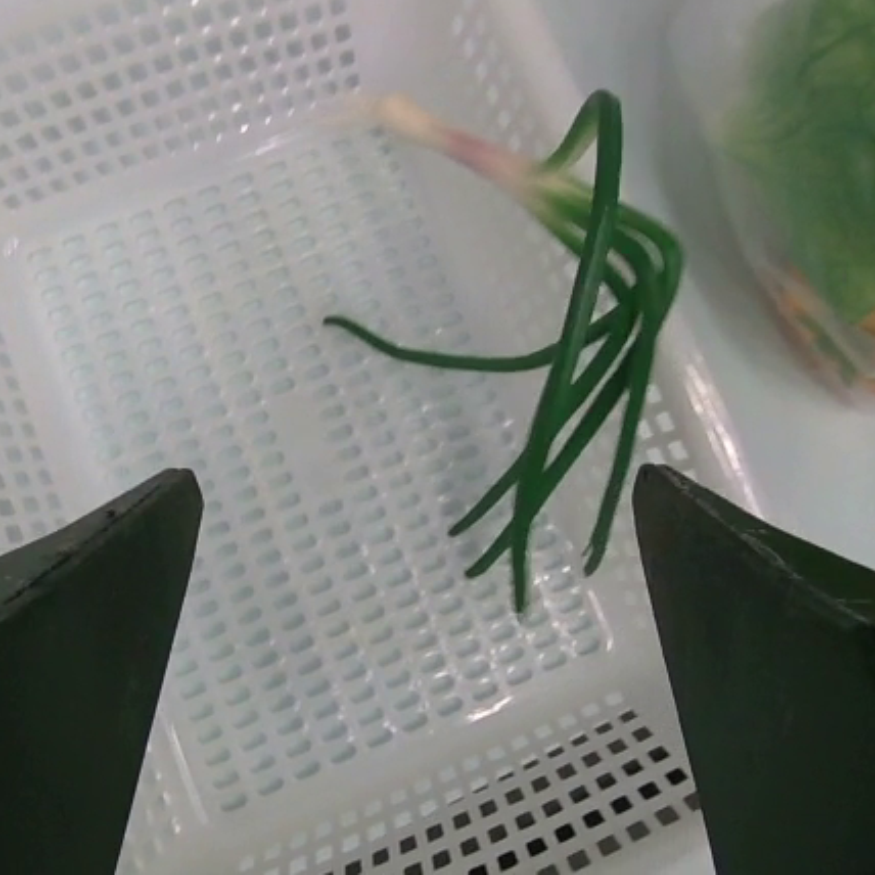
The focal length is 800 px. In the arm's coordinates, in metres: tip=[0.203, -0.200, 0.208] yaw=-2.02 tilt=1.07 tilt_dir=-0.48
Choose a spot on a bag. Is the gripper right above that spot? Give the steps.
Bag: at (873, 52)
Going straight down, the gripper lands at: (397, 506)
Error right in the image ≈ 0.135 m
Error up in the image ≈ 0.121 m
Image right, in the arm's axes = (cos(yaw), sin(yaw)) = (cos(-2.02), sin(-2.02)) = (-0.434, -0.901)
Image up, in the arm's axes = (-sin(yaw), cos(yaw)) = (0.901, -0.434)
Move = error right * image right + error up * image up = 0.135 * (-0.434, -0.901) + 0.121 * (0.901, -0.434) = (0.050, -0.174) m
New position = tip + move = (0.203, -0.200) + (0.050, -0.174) = (0.253, -0.374) m
Distance to move = sqrt(0.050^2 + (-0.174)^2) = 0.181 m
Lined up (within 0.02 m)? 0.181 >= 0.02, so no
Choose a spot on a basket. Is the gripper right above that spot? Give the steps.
Basket: at (78, 191)
Going straight down, the gripper lands at: (397, 506)
Error right in the image ≈ -0.134 m
Error up in the image ≈ 0.131 m
Image right, in the arm's axes = (cos(yaw), sin(yaw)) = (cos(-2.02), sin(-2.02)) = (-0.434, -0.901)
Image up, in the arm's axes = (-sin(yaw), cos(yaw)) = (0.901, -0.434)
Move = error right * image right + error up * image up = -0.134 * (-0.434, -0.901) + 0.131 * (0.901, -0.434) = (0.176, 0.064) m
New position = tip + move = (0.203, -0.200) + (0.176, 0.064) = (0.379, -0.136) m
Distance to move = sqrt(0.176^2 + 0.064^2) = 0.187 m
Lined up (within 0.02 m)? 0.187 >= 0.02, so no
